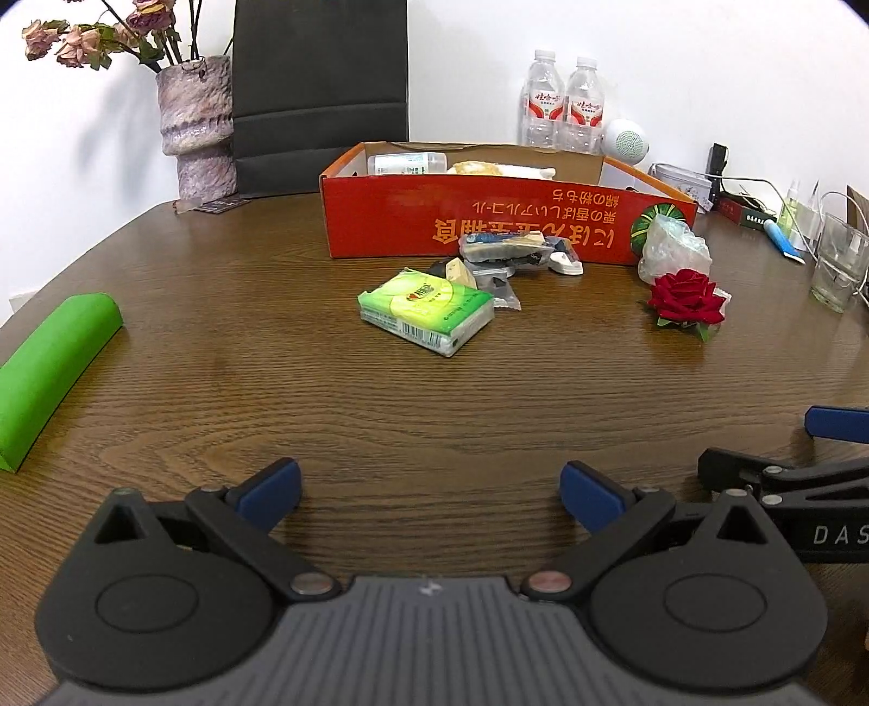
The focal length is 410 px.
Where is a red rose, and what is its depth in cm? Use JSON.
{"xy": [683, 297], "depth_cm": 23.9}
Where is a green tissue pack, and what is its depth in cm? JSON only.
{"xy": [433, 312], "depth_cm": 22.0}
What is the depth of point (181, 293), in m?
0.29
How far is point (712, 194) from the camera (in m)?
0.59
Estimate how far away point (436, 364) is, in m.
0.22
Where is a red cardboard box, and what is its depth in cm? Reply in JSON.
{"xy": [598, 202], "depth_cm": 29.3}
